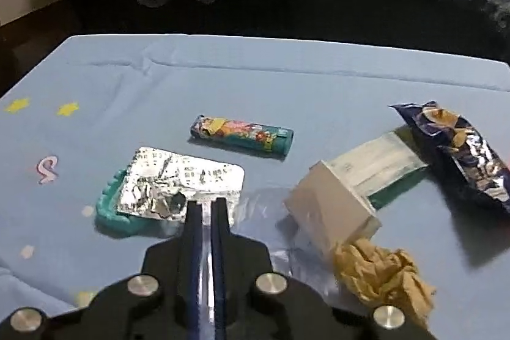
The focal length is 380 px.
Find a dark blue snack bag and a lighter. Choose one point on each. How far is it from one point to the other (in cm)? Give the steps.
Dark blue snack bag: at (469, 162), depth: about 20.9 cm
Lighter: at (243, 134), depth: about 28.3 cm
Offset across the image: about 15.2 cm
Depth offset = 28.3 - 20.9 = 7.4 cm
Straight-line distance = sqrt(offset across the image^2 + depth offset^2) = sqrt(15.2^2 + 7.4^2) = 16.9 cm
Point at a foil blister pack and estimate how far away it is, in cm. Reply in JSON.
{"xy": [181, 190], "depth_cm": 24.9}
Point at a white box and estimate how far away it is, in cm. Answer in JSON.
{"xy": [336, 213], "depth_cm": 19.6}
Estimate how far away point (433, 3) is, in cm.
51.9
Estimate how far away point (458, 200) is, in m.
0.209
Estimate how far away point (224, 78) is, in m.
0.365
